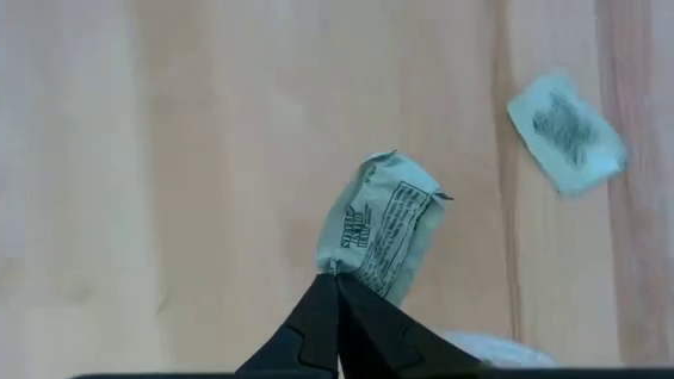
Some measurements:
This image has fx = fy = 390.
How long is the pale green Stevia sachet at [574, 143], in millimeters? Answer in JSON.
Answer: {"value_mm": 56}
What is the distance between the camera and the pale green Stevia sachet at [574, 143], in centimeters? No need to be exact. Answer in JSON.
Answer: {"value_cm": 18}
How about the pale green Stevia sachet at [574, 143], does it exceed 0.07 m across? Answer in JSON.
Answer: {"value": false}
